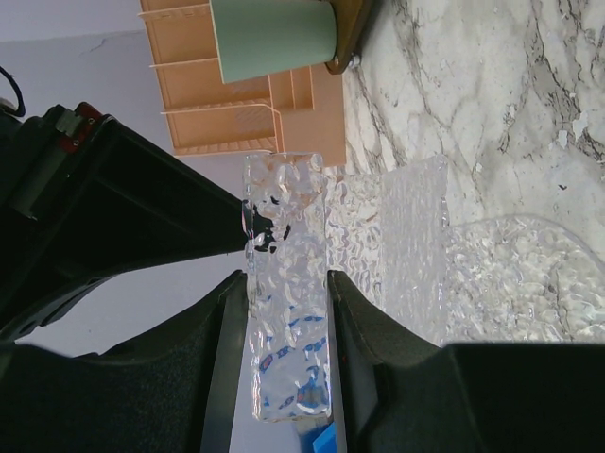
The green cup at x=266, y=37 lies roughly 31 centimetres from the fingertips.
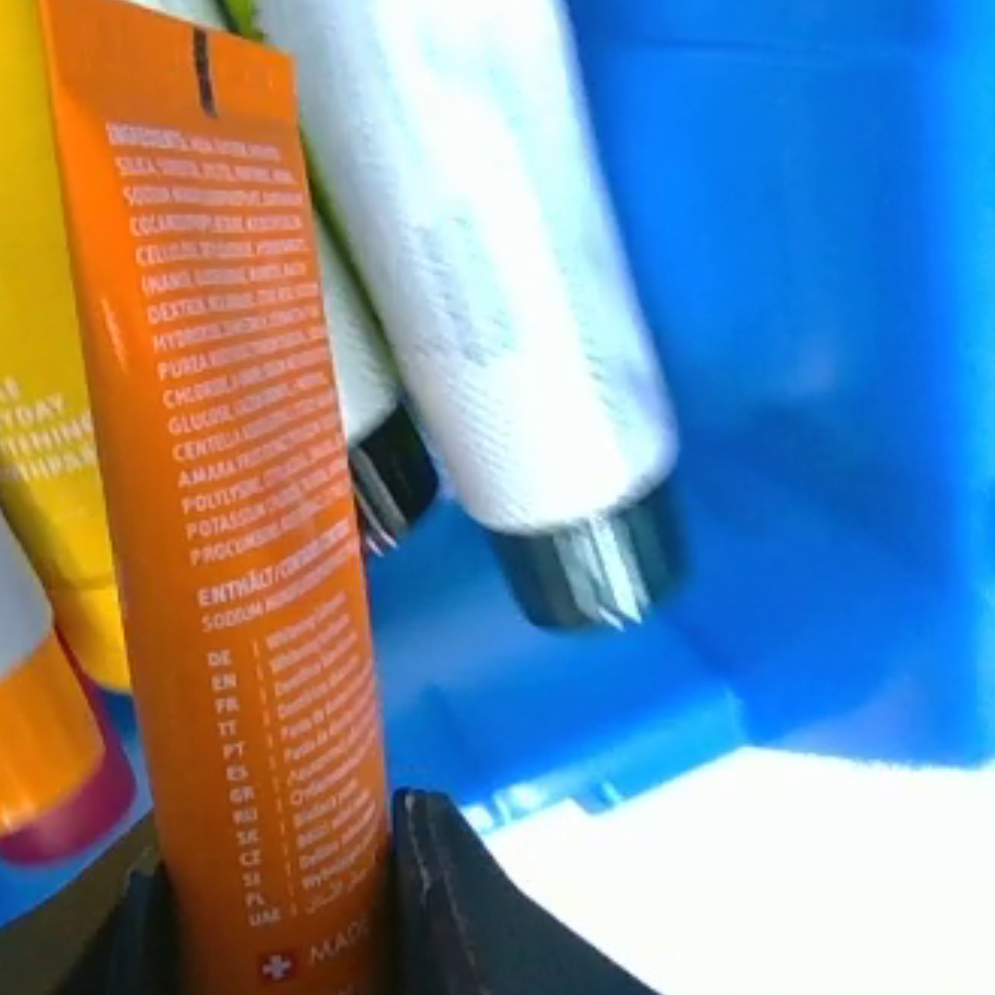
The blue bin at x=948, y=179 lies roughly 10 centimetres from the fingertips.
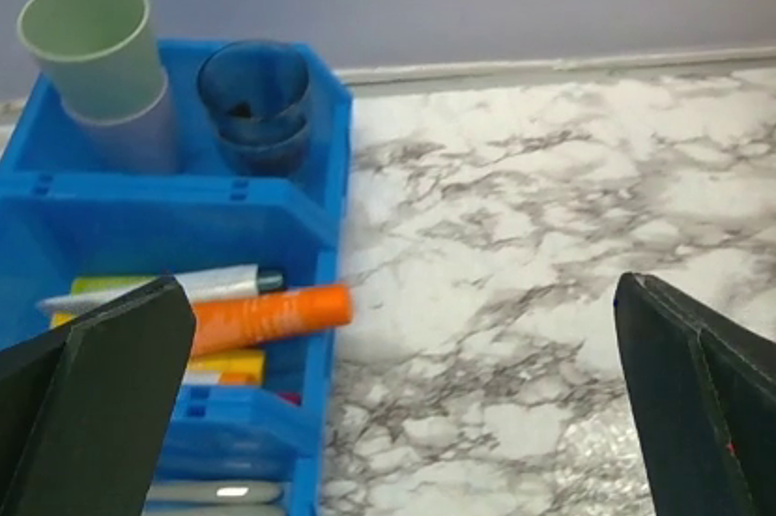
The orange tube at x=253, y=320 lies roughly 36 centimetres from the fingertips.
